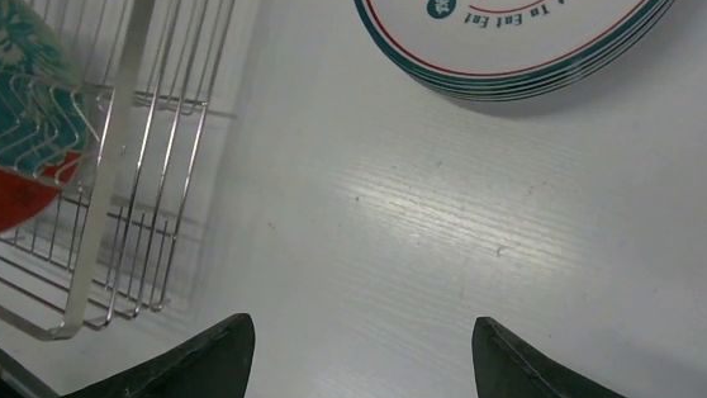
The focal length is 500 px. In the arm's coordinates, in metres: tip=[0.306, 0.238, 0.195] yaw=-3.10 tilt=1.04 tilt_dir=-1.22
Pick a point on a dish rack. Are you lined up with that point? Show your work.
Dish rack: pixel (145, 29)
Where the gripper would land if lowered straight down: (503, 318)
Gap right in the image ≈ -0.190 m
Gap up in the image ≈ 0.177 m
Image right, in the arm's axes = (cos(yaw), sin(yaw)) = (cos(-3.10), sin(-3.10)) = (-0.999, -0.042)
Image up, in the arm's axes = (-sin(yaw), cos(yaw)) = (0.042, -0.999)
Move = gap right × image right + gap up × image up = -0.190 × (-0.999, -0.042) + 0.177 × (0.042, -0.999) = (0.197, -0.169) m
New position = tip + move = (0.306, 0.238) + (0.197, -0.169) = (0.503, 0.069) m
Length of the move = √(0.197² + (-0.169)²) = 0.260 m
Lined up (within 0.02 m)? 0.260 ≥ 0.02, so no
